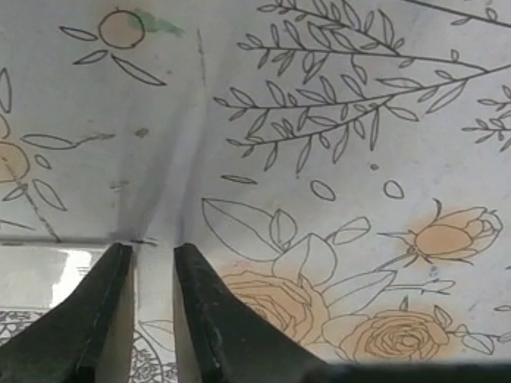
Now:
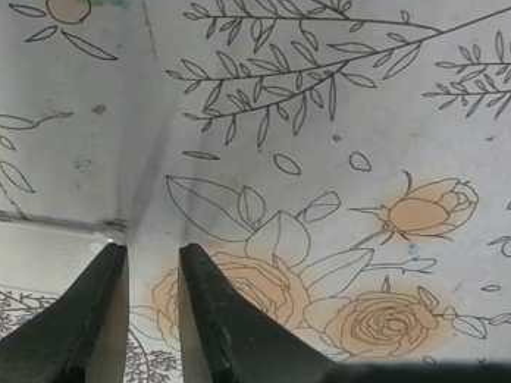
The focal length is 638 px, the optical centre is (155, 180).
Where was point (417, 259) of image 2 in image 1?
[437, 280]
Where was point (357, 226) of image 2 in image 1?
[384, 249]
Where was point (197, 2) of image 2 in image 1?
[252, 33]
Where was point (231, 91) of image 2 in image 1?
[276, 120]
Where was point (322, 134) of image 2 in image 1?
[360, 162]
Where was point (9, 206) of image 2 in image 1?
[39, 223]
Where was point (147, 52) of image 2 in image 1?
[197, 79]
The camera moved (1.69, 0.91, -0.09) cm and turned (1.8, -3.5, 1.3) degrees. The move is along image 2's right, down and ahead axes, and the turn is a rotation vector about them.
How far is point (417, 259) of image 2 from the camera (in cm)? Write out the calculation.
Same point in image 1: (437, 280)
Lens distortion: small
Corrected for the turn = (437, 280) rotated by (-1.8, 3.5, -1.3) degrees = (489, 297)
Disparity in x = 489 - 417 = 72 px
Pixels from centre = 489 - 155 = 334 px
Depth = (focal length * move right - pixels from centre * move ahead) / disparity = (638 * 1.69 - 334 * (-0.09)) / 72 = (1078.22 - (-30.06)) / 72 = 1108.28 / 72 = 15.4 cm
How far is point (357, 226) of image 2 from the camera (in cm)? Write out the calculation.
Same point in image 1: (384, 249)
Lens distortion: small
Corrected for the turn = (384, 249) rotated by (-1.8, 3.5, -1.3) degrees = (432, 265)
Disparity in x = 432 - 357 = 75 px
Pixels from centre = 432 - 155 = 277 px
Depth = (focal length * move right - pixels from centre * move ahead) / disparity = (638 * 1.69 - 277 * (-0.09)) / 75 = (1078.22 - (-24.93)) / 75 = 1103.15 / 75 = 14.7 cm
